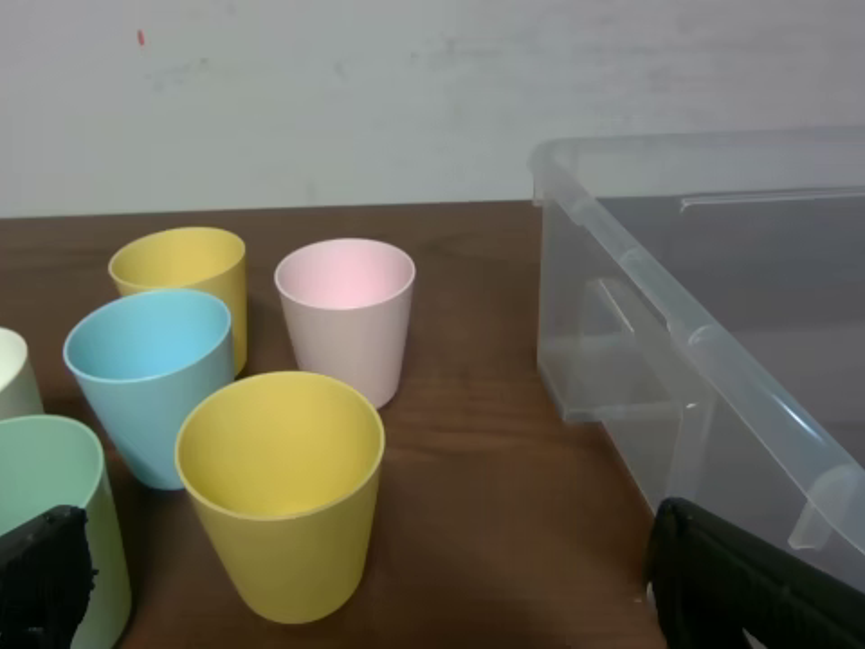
In the frame, is the yellow cup located at (283, 435) to the right or to the left of the container located at (743, 264)?
=> Left.
Looking at the picture, would you say the green cup located at (22, 467) is left or right of the yellow cup located at (283, 435)?
=> Left.
Is the measured width of the yellow cup located at (283, 435) above 0.13 metres?
=> No.
Is the container located at (743, 264) positioned nearer to the camera than the green cup located at (22, 467), or farther away from it? Answer with closer or farther.
=> Farther.
Judging by depth from the camera, is the container located at (743, 264) closer or farther than the yellow cup located at (283, 435)?
=> Farther.
I need the image direction: is the container located at (743, 264) up or down from the yellow cup located at (283, 435) in this shot?
=> Up.
